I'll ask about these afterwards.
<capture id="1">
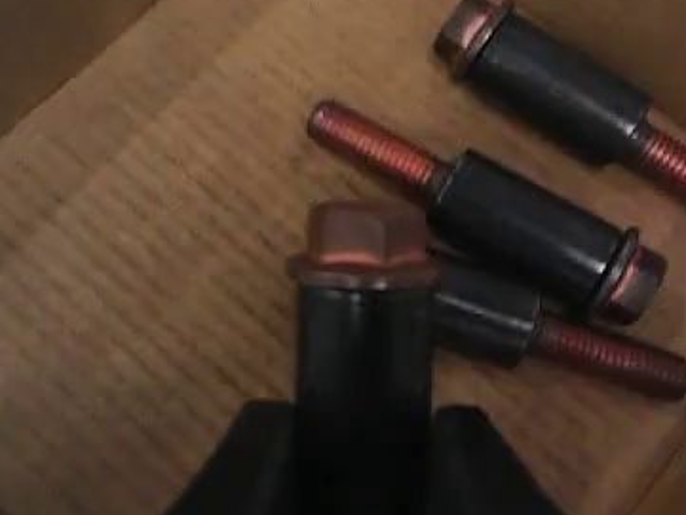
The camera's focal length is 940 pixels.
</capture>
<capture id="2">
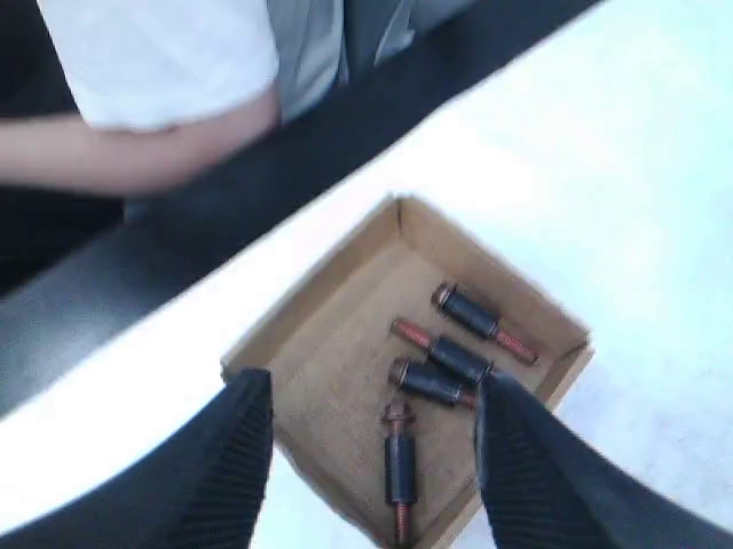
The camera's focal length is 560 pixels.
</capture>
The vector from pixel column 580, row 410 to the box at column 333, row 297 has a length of 6.8 inches.
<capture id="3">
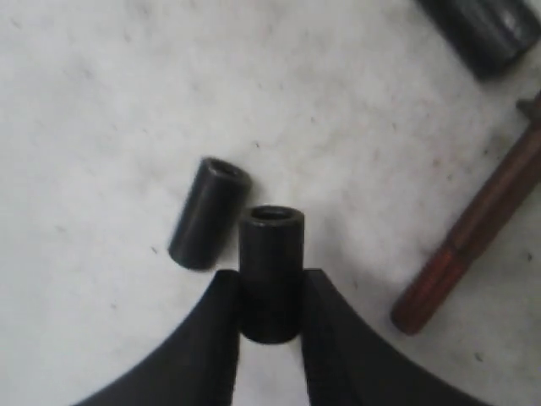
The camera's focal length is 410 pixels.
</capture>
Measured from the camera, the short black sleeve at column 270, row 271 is 4.2 inches away.
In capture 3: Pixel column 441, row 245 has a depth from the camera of 4.6 inches.
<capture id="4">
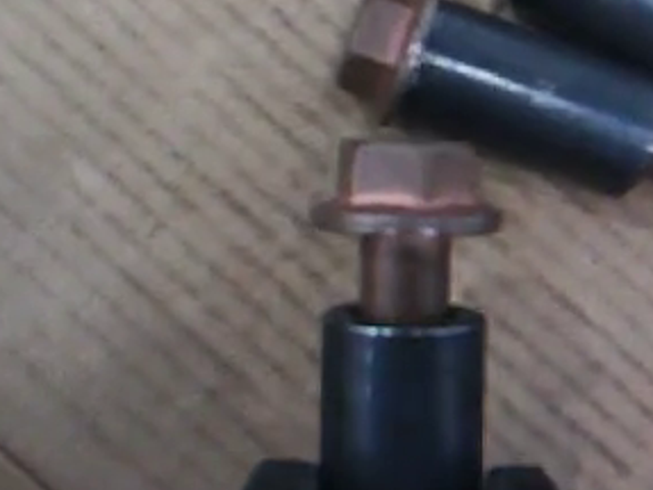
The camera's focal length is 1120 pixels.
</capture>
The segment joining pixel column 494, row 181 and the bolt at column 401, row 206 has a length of 2.1 inches.
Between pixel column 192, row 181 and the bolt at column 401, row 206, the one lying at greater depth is pixel column 192, row 181.
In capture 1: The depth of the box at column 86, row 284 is 7.2 inches.
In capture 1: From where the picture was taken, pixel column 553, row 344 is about 6.7 inches away.
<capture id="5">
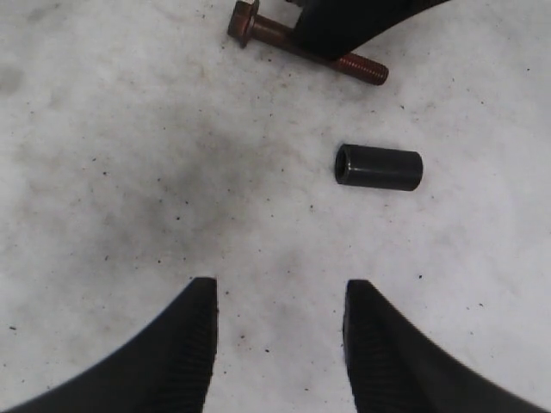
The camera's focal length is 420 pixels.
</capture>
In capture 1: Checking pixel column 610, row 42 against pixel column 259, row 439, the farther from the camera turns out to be pixel column 610, row 42.
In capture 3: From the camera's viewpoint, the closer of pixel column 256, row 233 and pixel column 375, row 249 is pixel column 256, row 233.
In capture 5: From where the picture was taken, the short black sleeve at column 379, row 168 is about 7.0 inches away.
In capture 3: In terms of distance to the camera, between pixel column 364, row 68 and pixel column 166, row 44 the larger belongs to pixel column 166, row 44.
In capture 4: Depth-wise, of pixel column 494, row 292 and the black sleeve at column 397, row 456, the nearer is the black sleeve at column 397, row 456.
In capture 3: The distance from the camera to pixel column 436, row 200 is 4.7 inches.
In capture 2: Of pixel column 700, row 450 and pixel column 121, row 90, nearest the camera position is pixel column 700, row 450.
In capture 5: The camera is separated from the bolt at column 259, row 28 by 7.0 inches.
